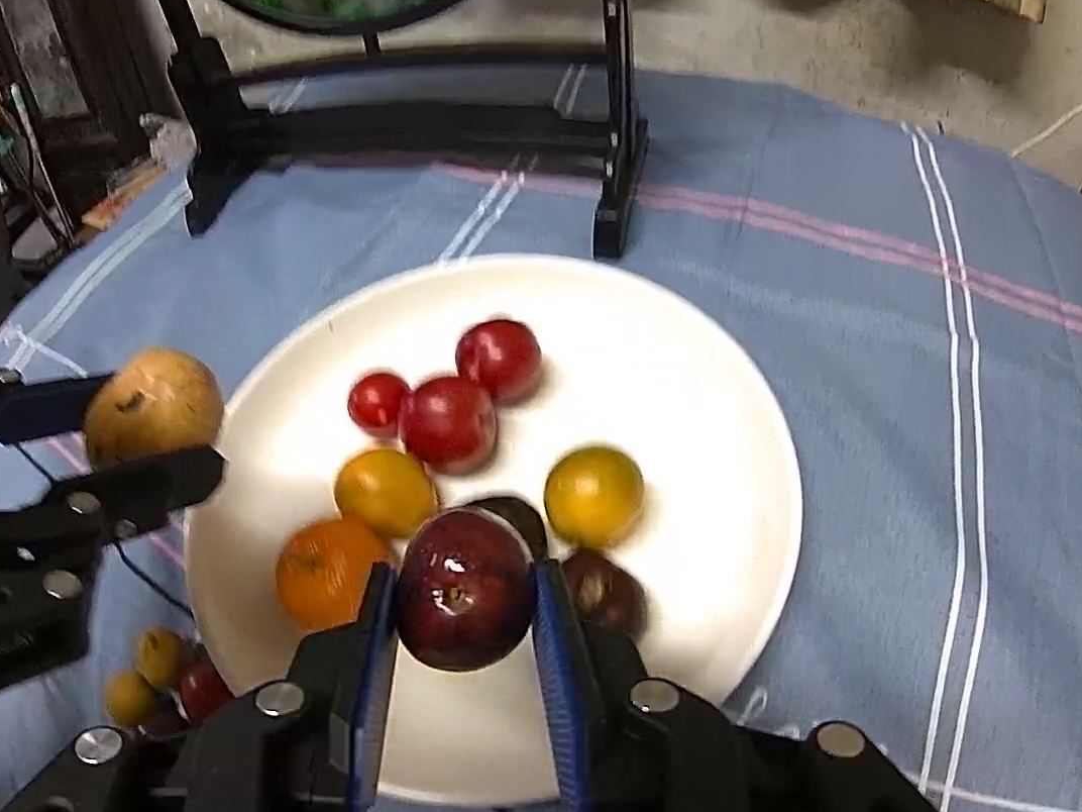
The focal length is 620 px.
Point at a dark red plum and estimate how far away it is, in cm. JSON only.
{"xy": [466, 602], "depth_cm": 10.6}
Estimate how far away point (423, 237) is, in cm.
39.8
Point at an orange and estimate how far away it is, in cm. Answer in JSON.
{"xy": [331, 584], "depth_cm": 21.3}
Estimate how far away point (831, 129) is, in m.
0.385
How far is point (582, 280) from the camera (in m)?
0.304
